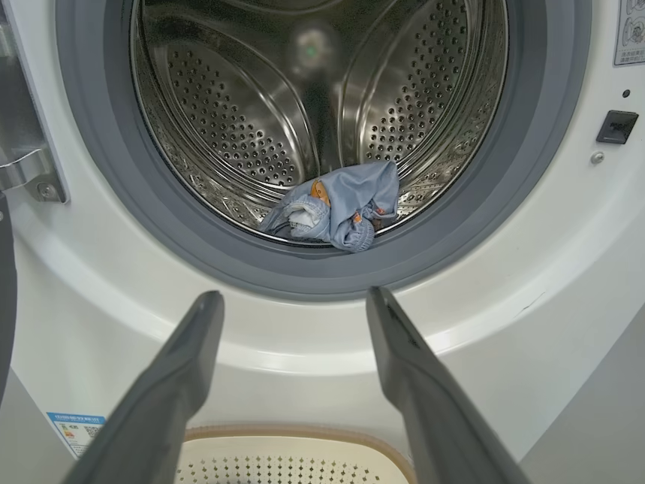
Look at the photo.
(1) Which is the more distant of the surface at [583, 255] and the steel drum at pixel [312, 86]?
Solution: the steel drum at pixel [312, 86]
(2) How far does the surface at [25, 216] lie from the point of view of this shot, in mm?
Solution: roughly 249 millimetres
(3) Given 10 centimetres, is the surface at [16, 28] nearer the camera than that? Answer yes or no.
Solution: no
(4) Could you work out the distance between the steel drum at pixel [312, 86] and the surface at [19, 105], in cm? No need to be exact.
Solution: roughly 35 centimetres
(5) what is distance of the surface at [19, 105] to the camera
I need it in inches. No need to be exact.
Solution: roughly 8 inches
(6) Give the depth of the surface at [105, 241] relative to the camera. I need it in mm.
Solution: roughly 272 millimetres
